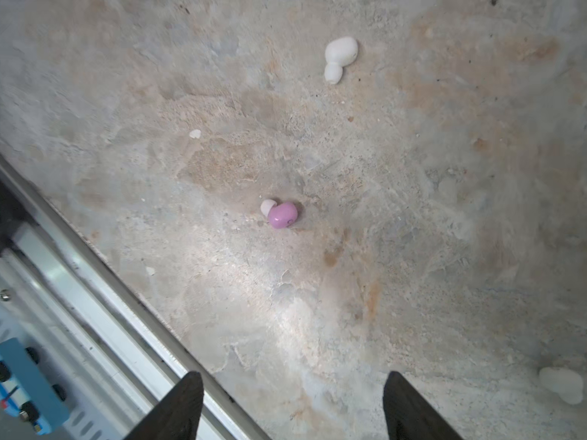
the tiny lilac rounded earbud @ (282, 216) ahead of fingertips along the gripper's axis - 10 cm.
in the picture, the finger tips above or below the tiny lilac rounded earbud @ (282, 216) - Below.
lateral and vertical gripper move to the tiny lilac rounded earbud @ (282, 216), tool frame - Left by 1 cm and up by 2 cm.
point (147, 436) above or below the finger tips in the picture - Below.
